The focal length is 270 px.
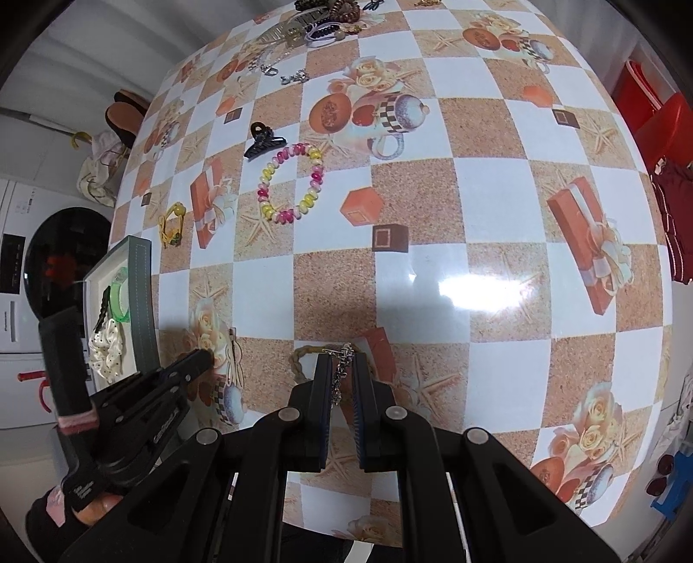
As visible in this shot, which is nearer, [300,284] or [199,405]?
[300,284]

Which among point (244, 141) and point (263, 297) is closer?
point (263, 297)

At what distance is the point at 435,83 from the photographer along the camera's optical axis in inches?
6.73

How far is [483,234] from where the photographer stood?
159 millimetres

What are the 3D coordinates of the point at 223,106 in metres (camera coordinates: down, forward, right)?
(-0.245, 0.258, -0.150)

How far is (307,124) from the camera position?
0.211 meters

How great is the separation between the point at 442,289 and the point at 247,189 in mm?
192

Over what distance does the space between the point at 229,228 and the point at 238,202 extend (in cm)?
2.6

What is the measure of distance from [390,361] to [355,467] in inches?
3.65

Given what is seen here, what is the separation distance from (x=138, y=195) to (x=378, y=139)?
367mm

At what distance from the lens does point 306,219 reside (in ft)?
0.669

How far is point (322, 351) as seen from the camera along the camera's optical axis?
0.194 meters

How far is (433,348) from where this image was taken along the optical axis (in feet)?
0.550

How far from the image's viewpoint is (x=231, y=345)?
0.223 m

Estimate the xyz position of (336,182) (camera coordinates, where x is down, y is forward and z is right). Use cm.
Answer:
(-9.0, 19.7, -0.2)

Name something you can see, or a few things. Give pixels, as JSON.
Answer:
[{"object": "washing machine", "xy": [47, 268]}, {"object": "braided bracelet", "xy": [302, 359]}]

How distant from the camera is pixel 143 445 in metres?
0.103

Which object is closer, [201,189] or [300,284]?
[300,284]
